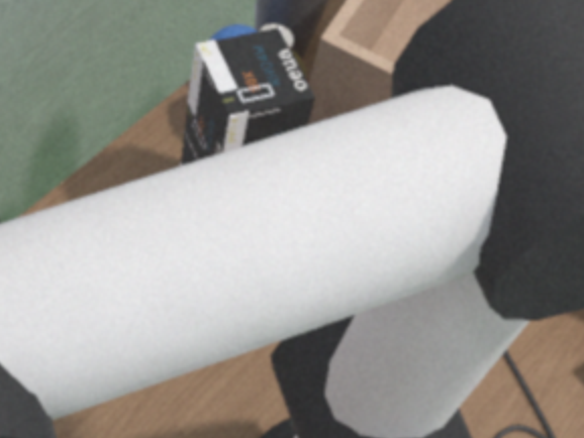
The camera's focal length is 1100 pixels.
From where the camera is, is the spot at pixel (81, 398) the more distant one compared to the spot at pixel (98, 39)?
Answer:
no
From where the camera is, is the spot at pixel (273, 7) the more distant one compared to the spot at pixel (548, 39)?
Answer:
yes
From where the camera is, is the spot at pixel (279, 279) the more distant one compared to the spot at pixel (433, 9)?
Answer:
no
